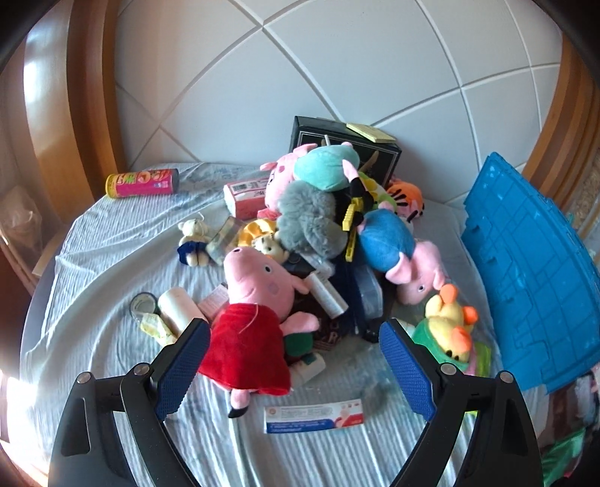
The camera is separated from the red dress near <251, 315> by twenty-six centimetres.
Subtracting the depth of the pink can near <143, 182> from that of pixel <167, 141> gives thirteen centimetres.
Between pixel <245, 416> and the bed near <113, 232>, the nearer to the camera turns out to be pixel <245, 416>.
In camera coordinates, the flat white carton near <313, 410> has a depth of twenty-six centimetres.
The z-distance from the camera to pixel <389, 75> is forty-six centimetres.
